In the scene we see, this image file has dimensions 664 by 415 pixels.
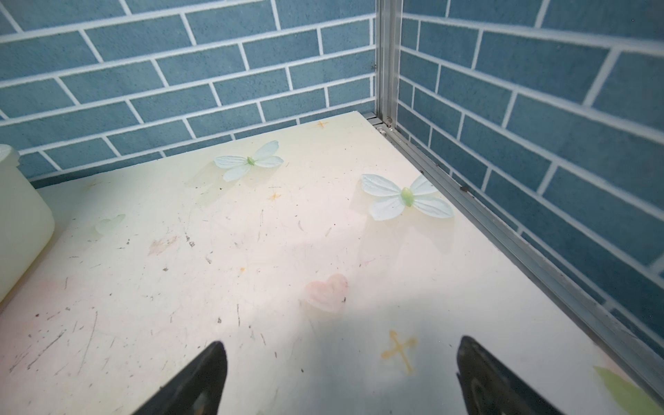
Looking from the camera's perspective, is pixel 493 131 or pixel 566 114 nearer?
pixel 566 114

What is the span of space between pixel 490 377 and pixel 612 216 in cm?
21.8

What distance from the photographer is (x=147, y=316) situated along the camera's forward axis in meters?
0.197

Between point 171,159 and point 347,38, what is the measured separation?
1.171ft

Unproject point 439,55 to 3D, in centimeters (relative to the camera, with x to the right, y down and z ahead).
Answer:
(14.3, -21.3, 32.8)

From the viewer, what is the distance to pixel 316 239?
0.238 m

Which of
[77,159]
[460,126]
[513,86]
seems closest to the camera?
[513,86]

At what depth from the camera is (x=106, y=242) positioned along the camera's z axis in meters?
0.264

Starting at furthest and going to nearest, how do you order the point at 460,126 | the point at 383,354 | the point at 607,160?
1. the point at 460,126
2. the point at 607,160
3. the point at 383,354

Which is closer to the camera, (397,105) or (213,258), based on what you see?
(213,258)

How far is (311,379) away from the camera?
0.505 ft

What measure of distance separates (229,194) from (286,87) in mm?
224

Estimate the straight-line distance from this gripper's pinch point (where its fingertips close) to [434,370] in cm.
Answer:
9.5

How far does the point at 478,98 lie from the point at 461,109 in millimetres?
31

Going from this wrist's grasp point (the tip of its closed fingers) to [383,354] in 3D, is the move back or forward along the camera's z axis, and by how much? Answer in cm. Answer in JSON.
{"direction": "forward", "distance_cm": 6.6}

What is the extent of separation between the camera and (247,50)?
368 millimetres

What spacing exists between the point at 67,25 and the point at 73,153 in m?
0.178

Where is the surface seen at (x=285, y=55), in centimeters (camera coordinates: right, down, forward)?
(-8.7, -25.1, 38.9)

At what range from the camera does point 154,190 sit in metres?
0.331

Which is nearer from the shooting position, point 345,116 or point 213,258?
point 213,258

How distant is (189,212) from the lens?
0.949ft

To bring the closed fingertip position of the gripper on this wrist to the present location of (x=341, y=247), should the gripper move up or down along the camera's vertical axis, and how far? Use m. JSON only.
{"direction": "up", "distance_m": 0.022}

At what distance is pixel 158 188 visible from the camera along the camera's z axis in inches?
13.08

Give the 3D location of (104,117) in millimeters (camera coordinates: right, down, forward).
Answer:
(-366, -146, 365)

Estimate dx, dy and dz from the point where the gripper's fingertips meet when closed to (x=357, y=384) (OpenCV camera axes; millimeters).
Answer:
(14, 50, 56)

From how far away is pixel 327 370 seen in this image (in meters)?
0.157

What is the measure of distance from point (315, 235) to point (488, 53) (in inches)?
10.50
